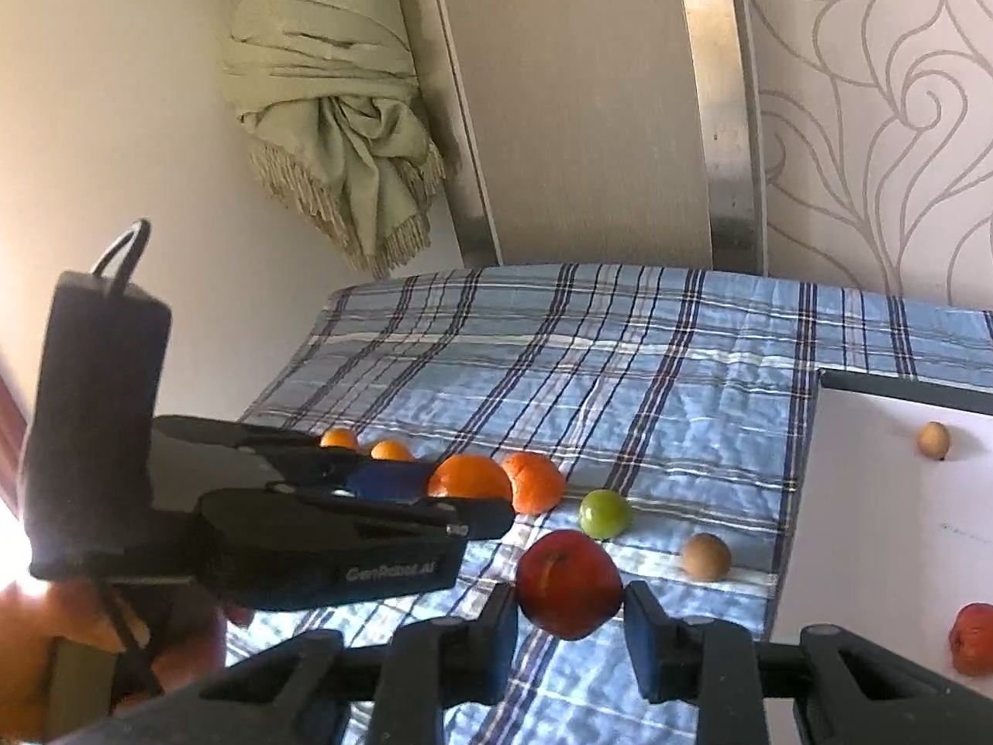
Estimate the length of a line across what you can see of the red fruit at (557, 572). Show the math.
Real size ≈ 2.6 cm
Edges: (535, 543), (598, 627)
Size in pixels = √((598 - 535)² + (627 - 543)²) = 105 px
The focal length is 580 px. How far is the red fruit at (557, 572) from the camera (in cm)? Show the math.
Distance = focal length · real size / size in pixels = 580 · 2.6 / 105 = 14.4 cm
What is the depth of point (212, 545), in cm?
12.7
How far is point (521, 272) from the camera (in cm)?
57.6
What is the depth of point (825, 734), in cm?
6.4
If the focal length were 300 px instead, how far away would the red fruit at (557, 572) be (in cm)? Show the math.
Distance = focal length · real size / size in pixels = 300 · 2.6 / 105 = 7.4 cm
